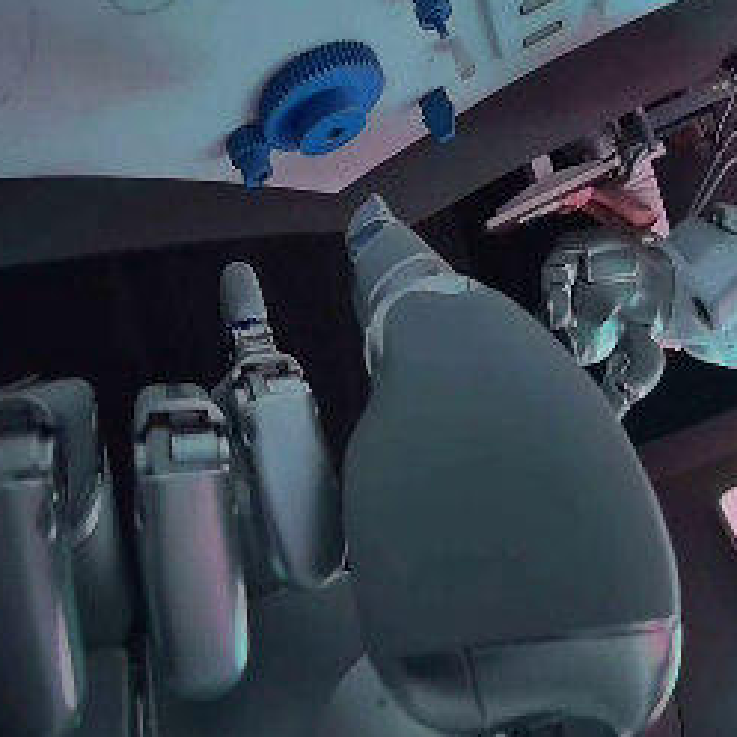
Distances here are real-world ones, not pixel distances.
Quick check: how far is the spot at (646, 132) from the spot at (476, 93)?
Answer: Best guess: 1.246 m.
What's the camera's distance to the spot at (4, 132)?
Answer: Depth: 0.086 m.
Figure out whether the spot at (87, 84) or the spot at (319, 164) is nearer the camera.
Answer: The spot at (87, 84) is the nearer one.
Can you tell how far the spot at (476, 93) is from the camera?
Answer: 0.256 m, roughly.
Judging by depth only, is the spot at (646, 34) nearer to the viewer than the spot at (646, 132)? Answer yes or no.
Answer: yes
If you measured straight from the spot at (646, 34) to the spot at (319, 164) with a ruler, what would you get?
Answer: Roughly 0.289 m.
